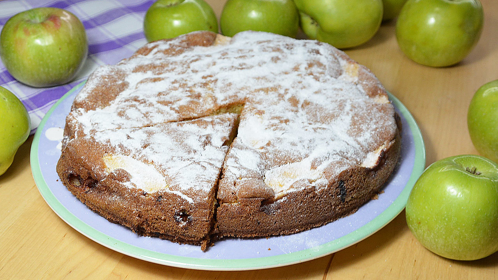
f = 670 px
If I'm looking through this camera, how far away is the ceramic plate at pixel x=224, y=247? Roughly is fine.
495 millimeters.
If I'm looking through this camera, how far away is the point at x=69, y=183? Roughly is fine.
533 millimeters.
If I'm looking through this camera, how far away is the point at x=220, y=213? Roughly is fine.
495 millimeters.
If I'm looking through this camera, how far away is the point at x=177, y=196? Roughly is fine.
488 millimeters.
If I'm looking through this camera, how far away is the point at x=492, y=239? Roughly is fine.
488 millimeters.
